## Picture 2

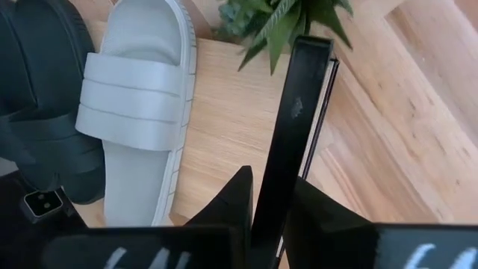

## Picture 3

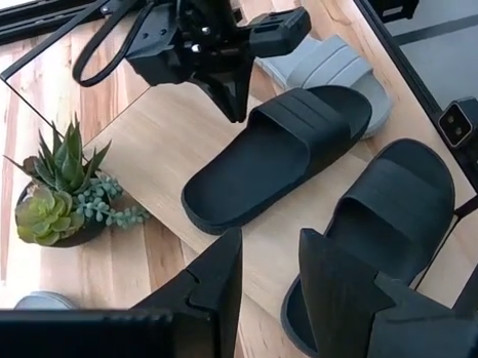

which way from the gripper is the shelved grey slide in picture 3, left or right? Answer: Right.
